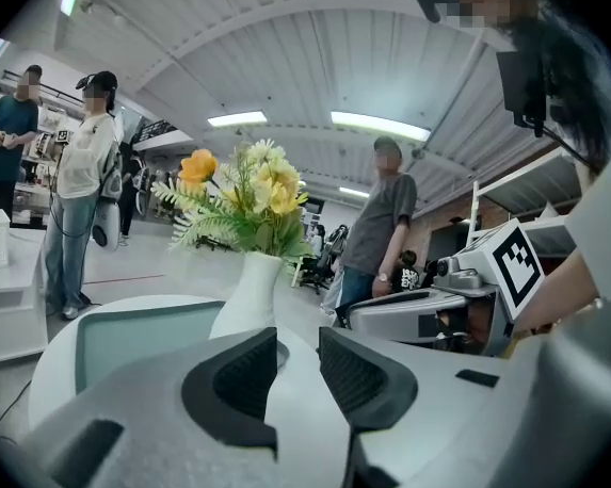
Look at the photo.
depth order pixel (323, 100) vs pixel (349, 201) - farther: pixel (349, 201)
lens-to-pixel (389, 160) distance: 0.8 meters
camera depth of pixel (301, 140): 3.1 meters
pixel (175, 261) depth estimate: 2.1 meters
